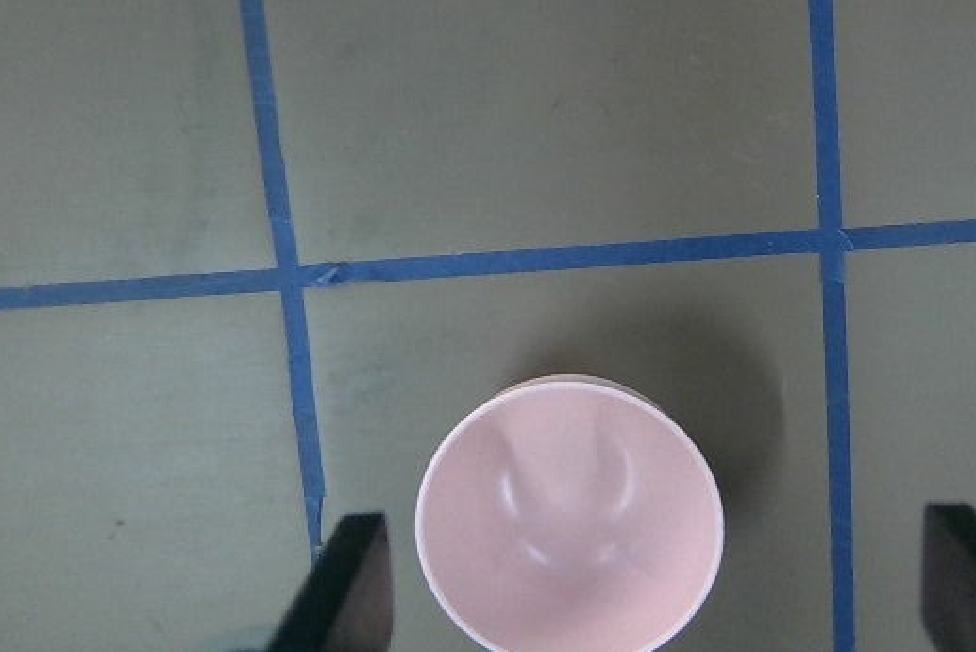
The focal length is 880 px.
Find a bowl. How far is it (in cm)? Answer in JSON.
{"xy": [569, 530], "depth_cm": 39.0}
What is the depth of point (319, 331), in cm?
38.5
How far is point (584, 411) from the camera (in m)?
0.383
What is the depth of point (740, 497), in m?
0.393
